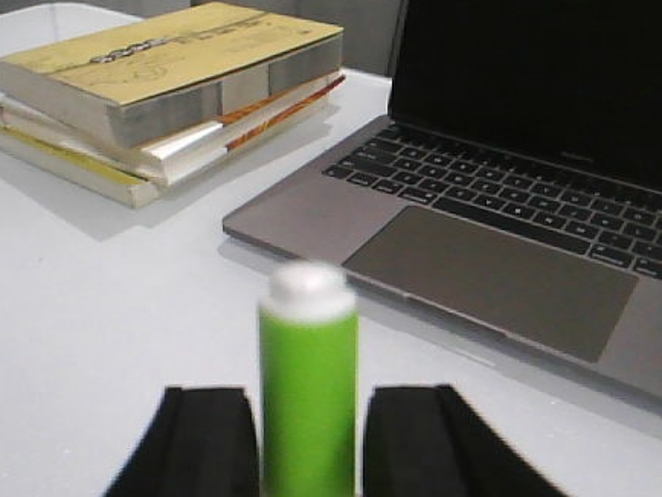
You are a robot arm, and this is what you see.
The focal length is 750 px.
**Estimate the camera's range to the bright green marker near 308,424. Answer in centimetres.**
approximately 11.0 cm

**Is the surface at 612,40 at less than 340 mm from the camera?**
no

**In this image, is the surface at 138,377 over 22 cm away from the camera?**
yes

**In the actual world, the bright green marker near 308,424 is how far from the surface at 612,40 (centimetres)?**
approximately 45.9 cm

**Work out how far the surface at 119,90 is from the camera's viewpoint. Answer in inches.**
approximately 17.9 in

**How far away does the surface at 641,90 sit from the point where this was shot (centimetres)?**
approximately 50.0 cm

